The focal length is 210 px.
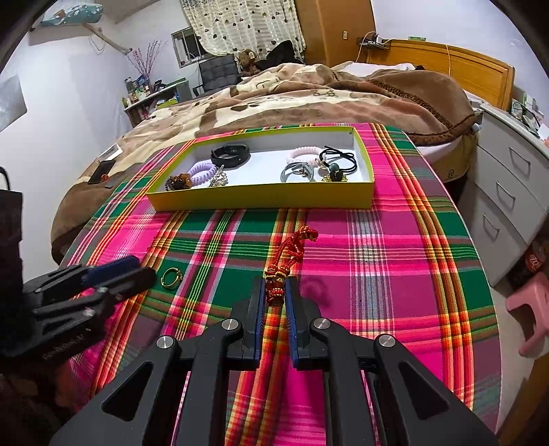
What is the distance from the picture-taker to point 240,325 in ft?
0.242

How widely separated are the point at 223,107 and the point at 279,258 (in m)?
0.978

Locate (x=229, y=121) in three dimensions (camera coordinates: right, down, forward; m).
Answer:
(-0.159, -0.398, 0.692)

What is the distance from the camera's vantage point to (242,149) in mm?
325

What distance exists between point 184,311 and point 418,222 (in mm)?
235

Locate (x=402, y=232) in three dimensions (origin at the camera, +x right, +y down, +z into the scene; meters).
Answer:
(0.122, 0.002, 0.173)

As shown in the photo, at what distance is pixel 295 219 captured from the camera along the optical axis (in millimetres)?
209

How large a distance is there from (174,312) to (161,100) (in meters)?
2.631

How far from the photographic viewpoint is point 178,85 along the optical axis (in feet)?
5.837

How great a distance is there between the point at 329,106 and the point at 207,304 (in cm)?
72.7

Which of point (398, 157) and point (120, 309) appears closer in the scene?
point (120, 309)

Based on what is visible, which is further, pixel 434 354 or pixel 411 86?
pixel 411 86

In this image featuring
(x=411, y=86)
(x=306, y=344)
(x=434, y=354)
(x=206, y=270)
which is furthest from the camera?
(x=411, y=86)

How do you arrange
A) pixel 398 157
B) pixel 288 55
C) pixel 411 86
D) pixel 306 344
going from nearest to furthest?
1. pixel 306 344
2. pixel 398 157
3. pixel 411 86
4. pixel 288 55

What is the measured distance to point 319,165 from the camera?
249mm

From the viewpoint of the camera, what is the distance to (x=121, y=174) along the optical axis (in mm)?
592

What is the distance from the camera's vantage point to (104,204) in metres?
0.335

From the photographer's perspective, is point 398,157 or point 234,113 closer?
point 398,157

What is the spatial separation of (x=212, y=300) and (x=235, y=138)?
27.0 cm

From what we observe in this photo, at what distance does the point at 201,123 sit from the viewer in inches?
29.25

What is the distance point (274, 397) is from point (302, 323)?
76 mm

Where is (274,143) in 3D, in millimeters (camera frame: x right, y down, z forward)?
(3, -138, 320)

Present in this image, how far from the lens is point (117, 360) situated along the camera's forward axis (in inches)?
4.95
